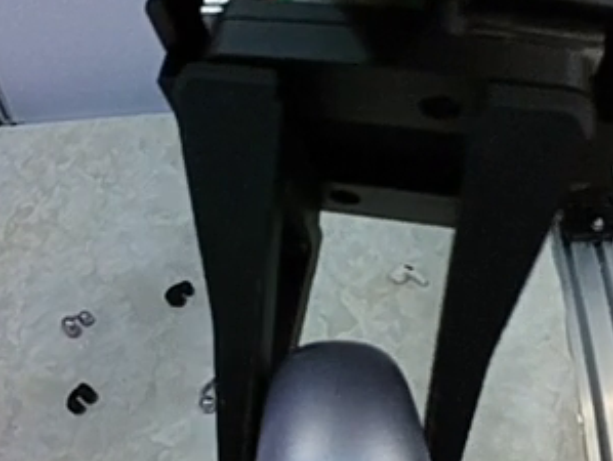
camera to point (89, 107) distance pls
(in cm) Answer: Close to 96 cm.
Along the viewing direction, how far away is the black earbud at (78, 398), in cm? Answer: The black earbud at (78, 398) sits about 55 cm away.
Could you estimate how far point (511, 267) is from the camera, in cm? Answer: That's 11 cm.
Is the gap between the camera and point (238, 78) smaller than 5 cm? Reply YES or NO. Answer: NO
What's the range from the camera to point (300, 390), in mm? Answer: I'd estimate 102 mm.
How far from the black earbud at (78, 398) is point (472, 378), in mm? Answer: I'd say 501 mm.
